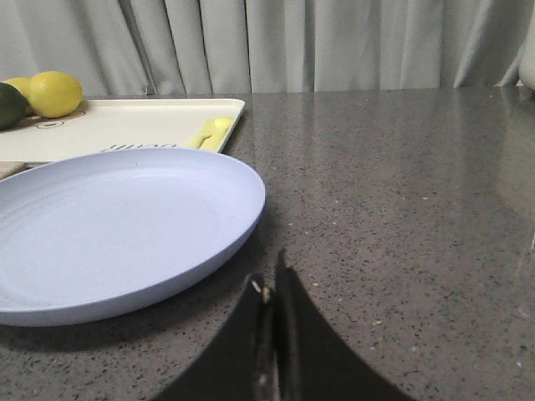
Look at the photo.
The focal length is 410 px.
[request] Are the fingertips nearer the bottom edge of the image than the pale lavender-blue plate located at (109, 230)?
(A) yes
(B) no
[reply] A
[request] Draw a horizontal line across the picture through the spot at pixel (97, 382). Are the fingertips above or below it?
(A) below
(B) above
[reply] B
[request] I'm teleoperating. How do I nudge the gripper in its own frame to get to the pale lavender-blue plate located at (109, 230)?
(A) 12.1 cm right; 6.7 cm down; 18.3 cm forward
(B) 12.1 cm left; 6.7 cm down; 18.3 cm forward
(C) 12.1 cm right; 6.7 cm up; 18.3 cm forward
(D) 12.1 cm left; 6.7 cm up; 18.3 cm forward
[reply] B
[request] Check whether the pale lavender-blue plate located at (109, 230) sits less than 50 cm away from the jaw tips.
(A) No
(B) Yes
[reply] B
